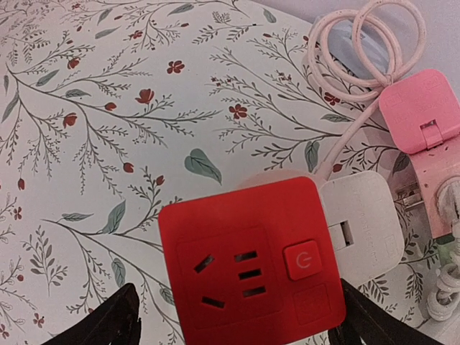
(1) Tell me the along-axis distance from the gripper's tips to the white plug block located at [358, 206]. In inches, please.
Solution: The white plug block located at [358, 206]: 1.8 in.
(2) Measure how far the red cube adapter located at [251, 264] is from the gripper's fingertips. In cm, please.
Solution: Around 2.7 cm, I'd say.
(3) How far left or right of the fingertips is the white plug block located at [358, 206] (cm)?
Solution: That's 7.4 cm to the right.
